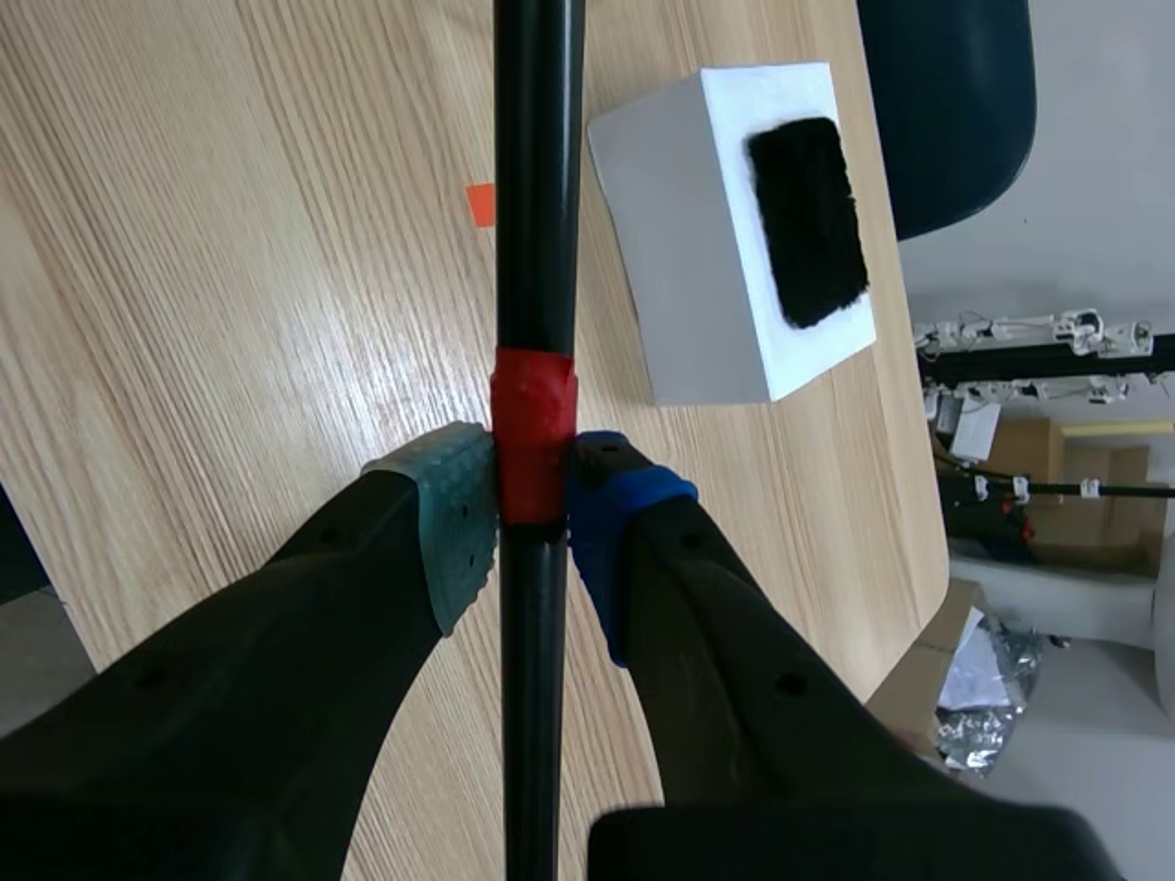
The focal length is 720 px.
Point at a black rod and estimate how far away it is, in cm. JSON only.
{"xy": [537, 184], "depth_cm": 10.6}
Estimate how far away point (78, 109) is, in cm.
23.0
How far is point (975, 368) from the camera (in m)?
1.93
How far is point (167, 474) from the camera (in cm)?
24.8
